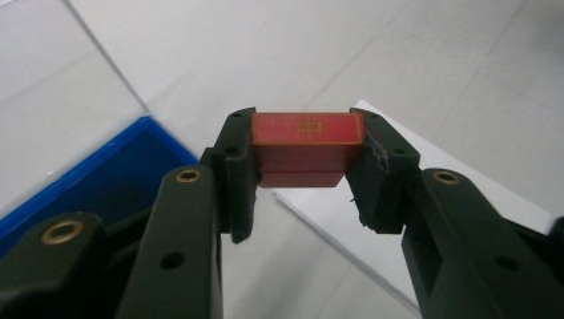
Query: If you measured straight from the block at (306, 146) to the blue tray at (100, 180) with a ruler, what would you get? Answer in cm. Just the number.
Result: 14
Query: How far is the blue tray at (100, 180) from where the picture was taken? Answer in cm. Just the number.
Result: 18
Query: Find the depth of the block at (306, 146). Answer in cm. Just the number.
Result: 10
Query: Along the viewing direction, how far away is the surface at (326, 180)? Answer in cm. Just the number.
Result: 12
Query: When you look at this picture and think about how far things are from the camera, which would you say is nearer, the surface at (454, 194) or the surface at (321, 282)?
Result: surface at (454, 194)
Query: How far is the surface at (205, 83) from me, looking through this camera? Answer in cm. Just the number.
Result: 23
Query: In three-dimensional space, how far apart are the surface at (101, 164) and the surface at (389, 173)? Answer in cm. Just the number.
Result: 17
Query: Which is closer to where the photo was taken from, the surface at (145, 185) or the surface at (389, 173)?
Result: surface at (389, 173)
